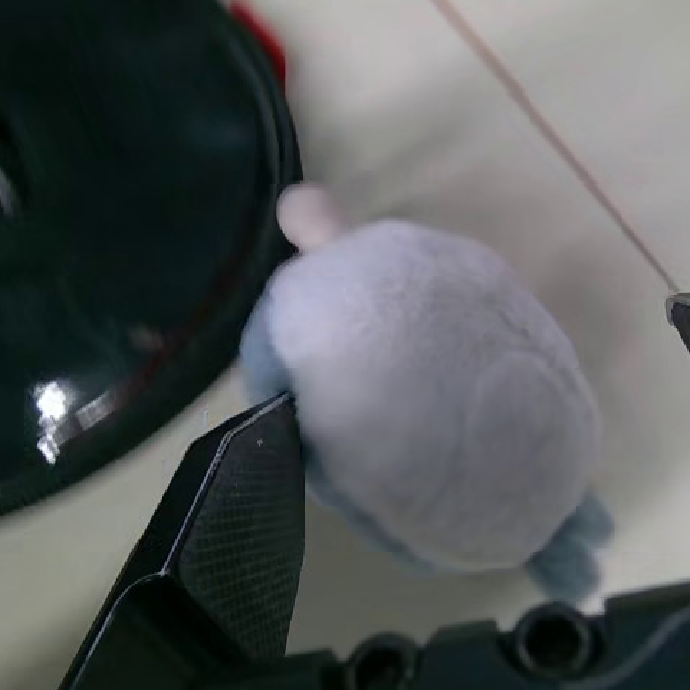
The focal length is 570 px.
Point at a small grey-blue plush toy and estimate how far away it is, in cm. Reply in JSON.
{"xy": [449, 423], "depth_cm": 9.4}
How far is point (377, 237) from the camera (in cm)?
10.6
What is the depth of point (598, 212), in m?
0.193
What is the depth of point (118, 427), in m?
0.137
